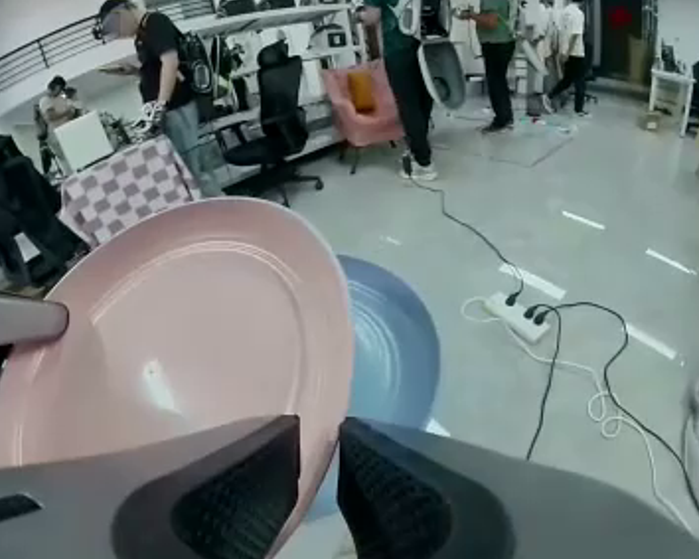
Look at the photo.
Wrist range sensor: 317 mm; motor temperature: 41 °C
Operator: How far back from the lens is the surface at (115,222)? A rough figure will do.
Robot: ~4 feet
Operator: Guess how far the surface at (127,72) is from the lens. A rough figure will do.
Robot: ~4 feet
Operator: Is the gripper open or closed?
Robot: The gripper is nearly closed, with only a narrow gap between its jaws.
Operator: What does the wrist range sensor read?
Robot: The wrist range sensor reads 317 mm.
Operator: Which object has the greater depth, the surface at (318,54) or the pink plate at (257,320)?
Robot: the surface at (318,54)
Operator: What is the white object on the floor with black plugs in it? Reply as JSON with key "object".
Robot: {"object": "power strip"}
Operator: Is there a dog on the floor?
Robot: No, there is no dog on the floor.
